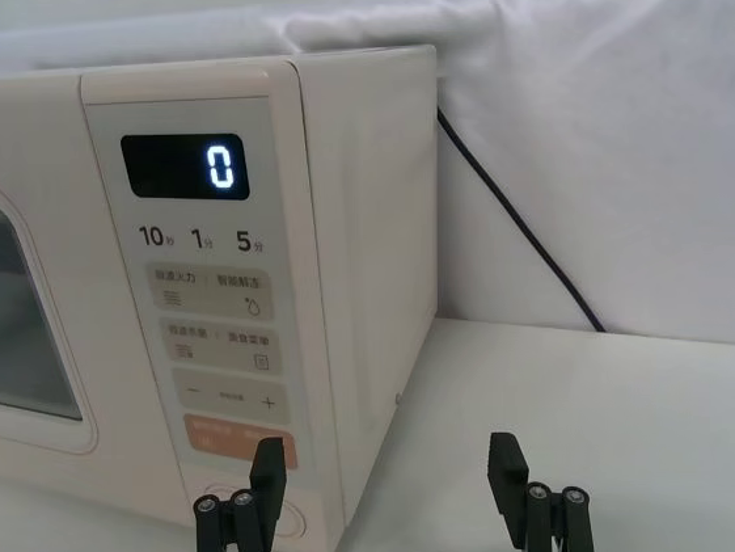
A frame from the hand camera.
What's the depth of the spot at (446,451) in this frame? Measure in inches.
14.0 inches
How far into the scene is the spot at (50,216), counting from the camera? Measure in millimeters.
224 millimeters
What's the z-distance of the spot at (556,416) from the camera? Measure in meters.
0.383 meters
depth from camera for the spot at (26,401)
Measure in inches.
11.8 inches
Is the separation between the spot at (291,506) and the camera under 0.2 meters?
no
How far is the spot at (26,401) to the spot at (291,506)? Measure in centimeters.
17.4 centimeters
